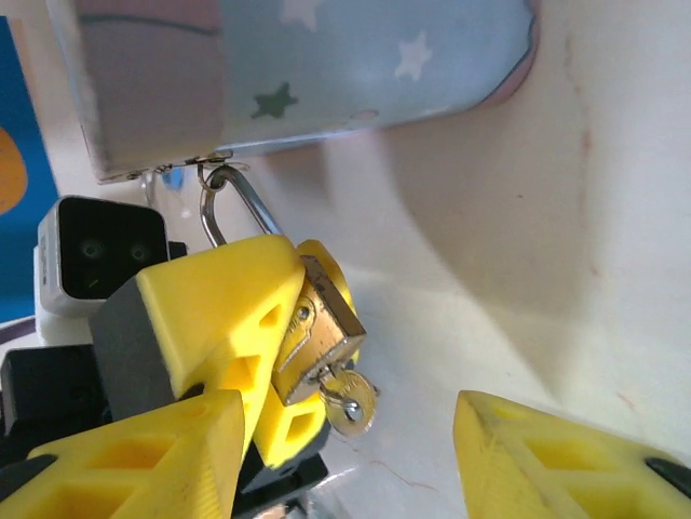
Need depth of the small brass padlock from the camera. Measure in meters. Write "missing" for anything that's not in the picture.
Roughly 0.100 m.
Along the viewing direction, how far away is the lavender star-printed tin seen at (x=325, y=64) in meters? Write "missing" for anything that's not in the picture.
Roughly 0.060 m.
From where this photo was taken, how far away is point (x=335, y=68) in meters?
Roughly 0.061 m.
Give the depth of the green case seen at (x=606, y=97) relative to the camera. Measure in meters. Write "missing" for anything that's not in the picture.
missing
